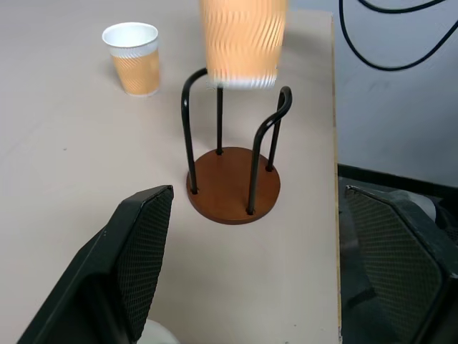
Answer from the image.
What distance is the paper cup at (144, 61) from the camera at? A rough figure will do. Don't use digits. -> three hundred seventy-five millimetres
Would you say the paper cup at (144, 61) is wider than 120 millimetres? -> no
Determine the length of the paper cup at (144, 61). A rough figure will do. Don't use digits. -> ninety-nine millimetres
